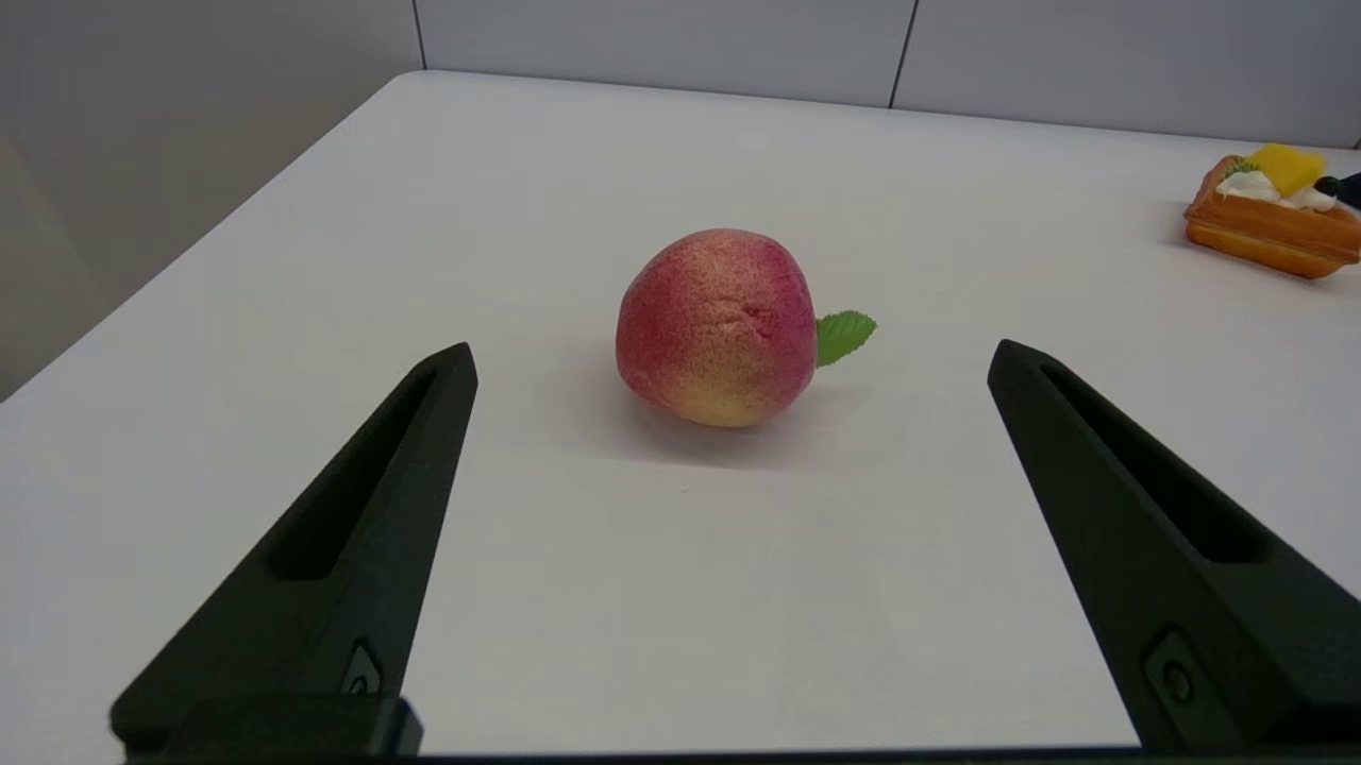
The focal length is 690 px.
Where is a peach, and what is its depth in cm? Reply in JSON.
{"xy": [716, 336], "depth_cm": 23.5}
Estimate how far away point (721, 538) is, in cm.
24.1
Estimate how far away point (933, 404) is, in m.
0.306
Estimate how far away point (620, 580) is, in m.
0.223
